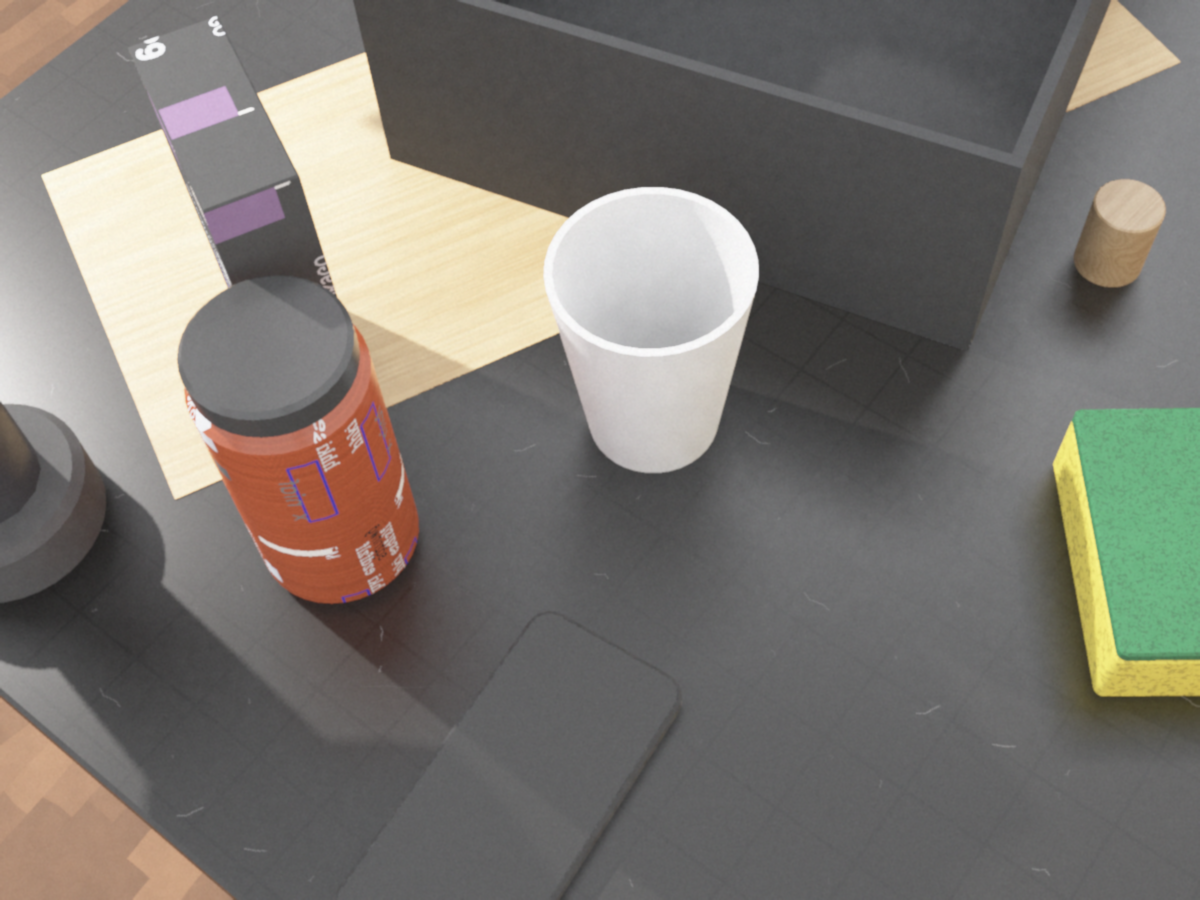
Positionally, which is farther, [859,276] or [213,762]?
[859,276]

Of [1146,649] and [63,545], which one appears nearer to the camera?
[1146,649]

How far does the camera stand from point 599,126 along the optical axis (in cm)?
64.8

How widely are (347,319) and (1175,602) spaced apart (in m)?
0.32

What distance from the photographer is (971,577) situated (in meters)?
0.60

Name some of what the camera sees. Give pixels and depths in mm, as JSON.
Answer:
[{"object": "cup", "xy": [652, 299], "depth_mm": 629}]

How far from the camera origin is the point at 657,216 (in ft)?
1.94

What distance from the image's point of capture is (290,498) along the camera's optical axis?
0.53m

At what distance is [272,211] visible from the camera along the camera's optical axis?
0.51 meters

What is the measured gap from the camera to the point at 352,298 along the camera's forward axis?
693 millimetres

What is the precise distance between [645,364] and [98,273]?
0.31 meters

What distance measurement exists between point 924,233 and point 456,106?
22.4 cm

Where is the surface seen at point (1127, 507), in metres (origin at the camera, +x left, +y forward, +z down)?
(-0.205, 0.572, 0.022)

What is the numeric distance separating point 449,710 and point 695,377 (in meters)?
0.16

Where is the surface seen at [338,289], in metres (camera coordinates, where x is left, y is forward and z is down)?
(0.124, 0.696, -0.076)

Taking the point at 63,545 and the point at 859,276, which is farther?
the point at 859,276

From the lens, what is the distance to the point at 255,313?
0.51m

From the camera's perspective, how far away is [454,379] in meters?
0.67
